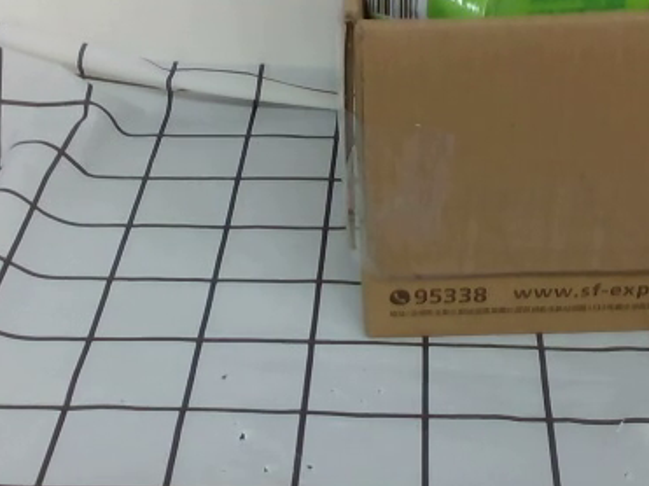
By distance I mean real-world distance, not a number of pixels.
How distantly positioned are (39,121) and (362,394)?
0.26 meters

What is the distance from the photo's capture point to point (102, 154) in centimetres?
61.1

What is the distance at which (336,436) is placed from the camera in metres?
0.45

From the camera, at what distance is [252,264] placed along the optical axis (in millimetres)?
537

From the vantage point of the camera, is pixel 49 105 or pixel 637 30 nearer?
pixel 637 30

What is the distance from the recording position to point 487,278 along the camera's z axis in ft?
1.53

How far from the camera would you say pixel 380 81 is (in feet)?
1.27

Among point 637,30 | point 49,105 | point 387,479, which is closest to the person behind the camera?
point 637,30

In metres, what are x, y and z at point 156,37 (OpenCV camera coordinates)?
(-0.101, -0.124, 0.646)

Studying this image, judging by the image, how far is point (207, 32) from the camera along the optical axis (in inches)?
25.28

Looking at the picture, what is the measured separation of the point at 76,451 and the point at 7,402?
0.147ft

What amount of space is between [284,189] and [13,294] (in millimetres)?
155

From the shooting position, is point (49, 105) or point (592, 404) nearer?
point (592, 404)

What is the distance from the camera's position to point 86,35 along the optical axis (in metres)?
0.65

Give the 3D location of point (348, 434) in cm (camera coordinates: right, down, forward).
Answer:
(1.1, 8.2, 45.1)

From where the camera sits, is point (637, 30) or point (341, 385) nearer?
point (637, 30)

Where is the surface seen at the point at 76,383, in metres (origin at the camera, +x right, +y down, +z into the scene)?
(-0.112, 0.064, 0.477)

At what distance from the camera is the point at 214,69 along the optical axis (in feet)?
2.15

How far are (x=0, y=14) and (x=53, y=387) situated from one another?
269 mm

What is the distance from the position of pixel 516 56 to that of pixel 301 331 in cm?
17.9

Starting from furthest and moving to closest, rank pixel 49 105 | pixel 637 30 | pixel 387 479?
pixel 49 105, pixel 387 479, pixel 637 30

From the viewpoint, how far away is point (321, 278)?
0.53 metres

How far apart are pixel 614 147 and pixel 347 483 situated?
0.562 feet
